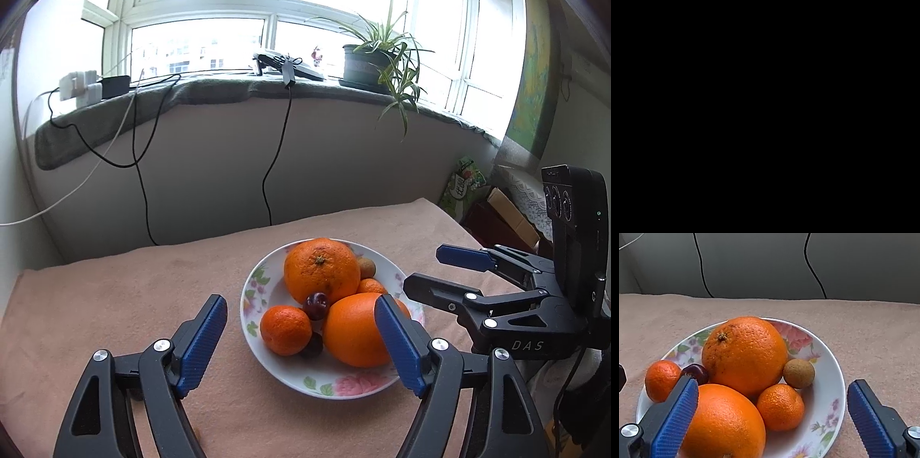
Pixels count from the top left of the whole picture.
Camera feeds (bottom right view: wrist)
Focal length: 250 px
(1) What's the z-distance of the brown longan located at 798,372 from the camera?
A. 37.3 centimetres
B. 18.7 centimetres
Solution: B
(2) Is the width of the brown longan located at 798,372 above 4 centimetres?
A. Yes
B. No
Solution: B
